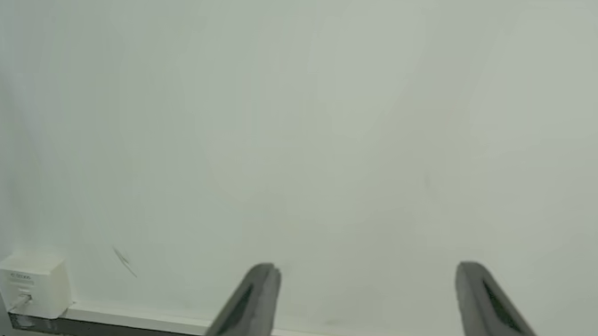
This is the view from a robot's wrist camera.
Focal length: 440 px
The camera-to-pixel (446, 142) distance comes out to 58 cm.
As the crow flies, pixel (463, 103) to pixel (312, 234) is 28 cm.
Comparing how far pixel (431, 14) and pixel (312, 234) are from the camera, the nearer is pixel (431, 14).
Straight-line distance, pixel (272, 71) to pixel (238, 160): 13 cm.
